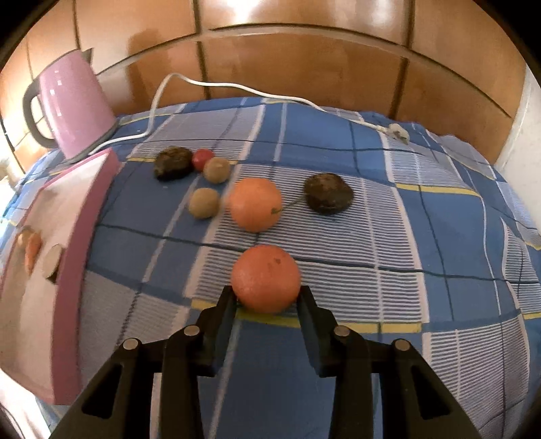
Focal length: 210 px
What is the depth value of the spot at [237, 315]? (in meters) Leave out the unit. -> 0.122
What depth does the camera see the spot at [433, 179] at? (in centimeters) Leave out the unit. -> 17.8
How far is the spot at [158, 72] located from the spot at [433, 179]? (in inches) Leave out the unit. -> 21.0
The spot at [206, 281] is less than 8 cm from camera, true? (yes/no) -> No.
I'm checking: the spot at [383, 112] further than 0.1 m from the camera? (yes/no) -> Yes.
